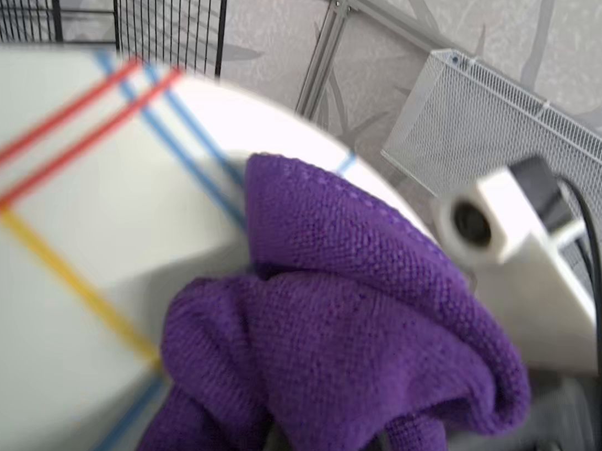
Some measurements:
What distance is point 305,338 from the camera at in inches? Round it. Just the number.
=> 3
what depth is point 326,322 at
Give it in inches. Round it. Just the number.
=> 3
What's the range from the camera to point 344,306 in inches? Round it. Just the number.
=> 3
Tell me the distance from the camera to point 10,304. Give it in inches. Round it. Just the number.
=> 3
Give me the depth of point 439,79. Give it in inches. Round it. Just the number.
=> 23
depth of point 388,316
Give it in inches. Round it. Just the number.
=> 3
What's the straight distance from point 344,306 over to point 439,79 in inches? Round it. Just the number.
=> 24
What is the distance between the camera and point 328,233 in inches? Round it. Just the number.
=> 3
